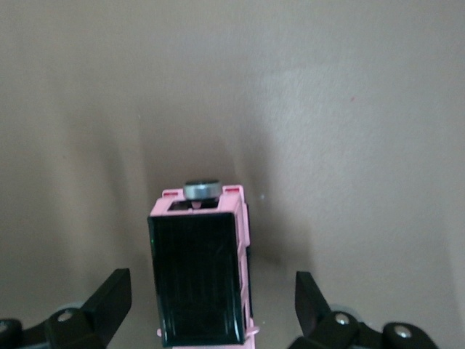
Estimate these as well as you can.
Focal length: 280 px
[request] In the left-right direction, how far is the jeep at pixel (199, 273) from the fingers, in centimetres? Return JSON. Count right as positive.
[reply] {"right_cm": -0.6}
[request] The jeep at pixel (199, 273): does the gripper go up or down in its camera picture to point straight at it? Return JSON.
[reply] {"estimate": "up"}
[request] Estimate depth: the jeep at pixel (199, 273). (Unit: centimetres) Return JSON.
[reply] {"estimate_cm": 13.6}
